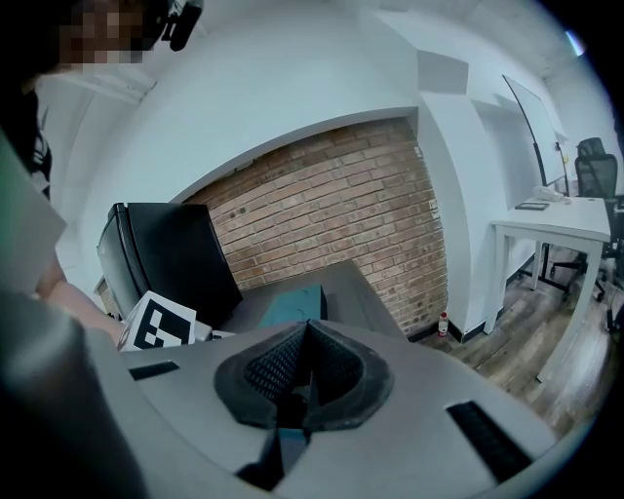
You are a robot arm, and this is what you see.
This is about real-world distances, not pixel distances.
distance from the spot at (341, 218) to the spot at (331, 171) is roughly 25.2 cm
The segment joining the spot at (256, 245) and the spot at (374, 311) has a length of 67.9 cm.
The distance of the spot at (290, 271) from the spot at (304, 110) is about 81.5 cm.
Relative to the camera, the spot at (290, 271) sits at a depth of 80.8 cm.
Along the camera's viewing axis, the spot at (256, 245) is 79.9 cm out.
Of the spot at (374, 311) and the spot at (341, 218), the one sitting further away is the spot at (341, 218).
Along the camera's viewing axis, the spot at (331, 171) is 69.9 cm out.
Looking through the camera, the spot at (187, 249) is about 42.1 cm away.
